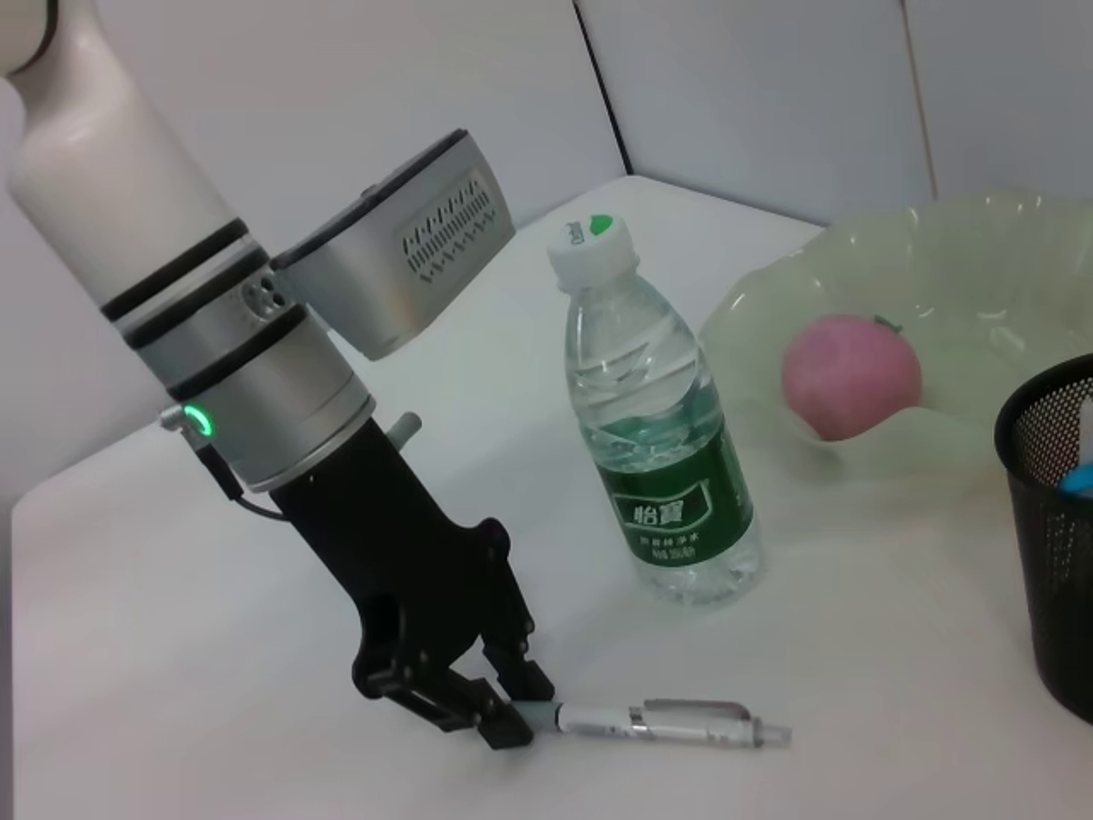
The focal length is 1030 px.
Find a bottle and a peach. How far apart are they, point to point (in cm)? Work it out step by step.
Bottle: at (658, 436), depth ≈ 41.3 cm
Peach: at (851, 376), depth ≈ 48.9 cm
Offset in the image plane ≈ 10.2 cm
Depth offset = 48.9 - 41.3 = 7.6 cm
Distance = √(offset in the image plane² + depth offset²) = √(10.2² + 7.6²) = 12.7 cm
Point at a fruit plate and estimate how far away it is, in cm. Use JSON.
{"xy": [957, 257], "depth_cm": 57.3}
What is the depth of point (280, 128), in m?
0.840
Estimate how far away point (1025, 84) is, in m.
0.523
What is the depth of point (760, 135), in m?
0.756
